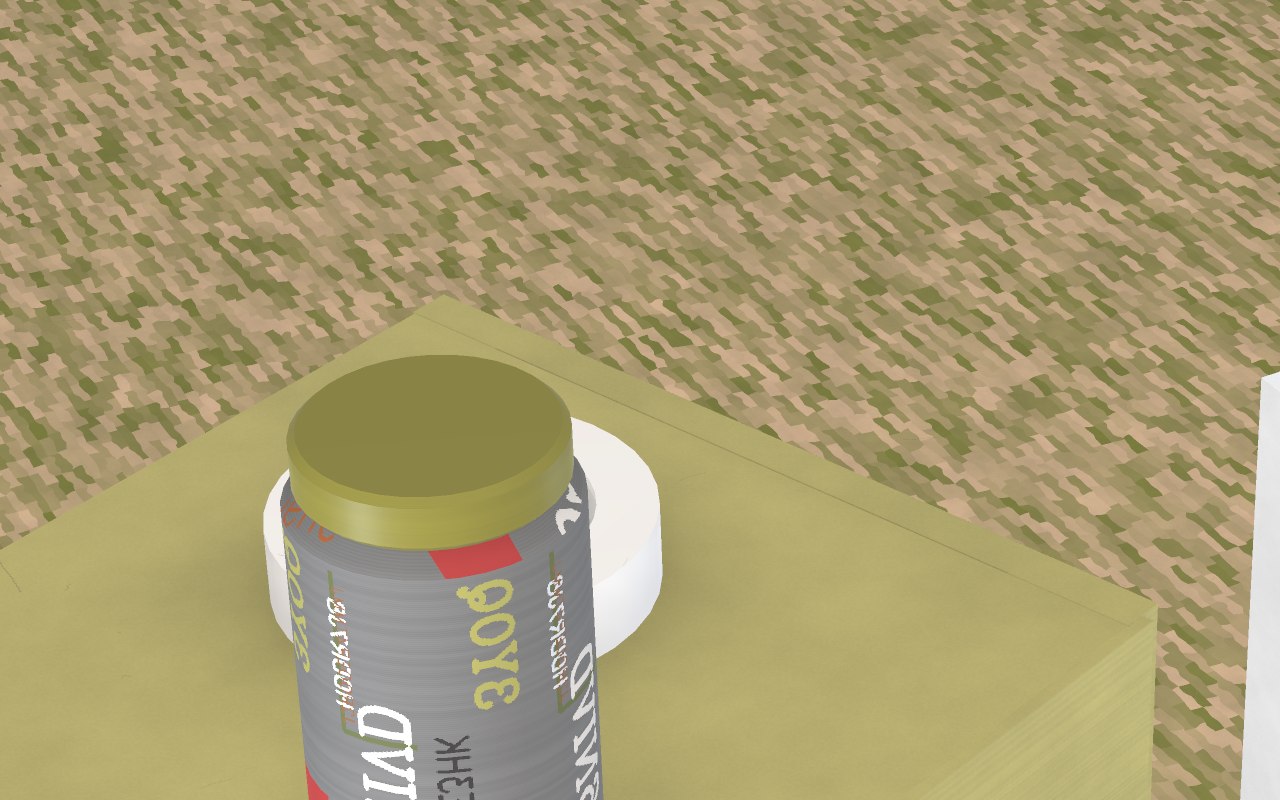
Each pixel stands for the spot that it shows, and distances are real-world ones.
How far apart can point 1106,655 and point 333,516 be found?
261 mm

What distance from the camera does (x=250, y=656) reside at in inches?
44.99

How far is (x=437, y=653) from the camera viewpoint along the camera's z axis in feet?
3.192

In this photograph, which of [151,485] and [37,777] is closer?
[37,777]

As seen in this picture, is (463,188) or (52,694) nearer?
(52,694)

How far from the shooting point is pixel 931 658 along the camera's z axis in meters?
1.130

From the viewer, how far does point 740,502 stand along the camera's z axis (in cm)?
120.0

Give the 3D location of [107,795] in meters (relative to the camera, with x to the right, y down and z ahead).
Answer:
(-0.141, 0.105, 1.090)

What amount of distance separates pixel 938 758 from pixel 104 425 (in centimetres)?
297.5

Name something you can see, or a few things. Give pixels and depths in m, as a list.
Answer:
- jar (441, 586): 0.963 m

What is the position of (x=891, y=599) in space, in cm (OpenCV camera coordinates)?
(7.0, 5.6, 115.5)

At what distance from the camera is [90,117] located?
4.558 metres

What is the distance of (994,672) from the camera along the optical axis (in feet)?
3.686

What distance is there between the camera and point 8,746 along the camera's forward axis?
1.111 meters

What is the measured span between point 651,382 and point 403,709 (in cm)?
305.5

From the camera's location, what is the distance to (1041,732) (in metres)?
1.115

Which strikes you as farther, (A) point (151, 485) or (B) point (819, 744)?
(A) point (151, 485)

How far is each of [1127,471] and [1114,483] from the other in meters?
0.024
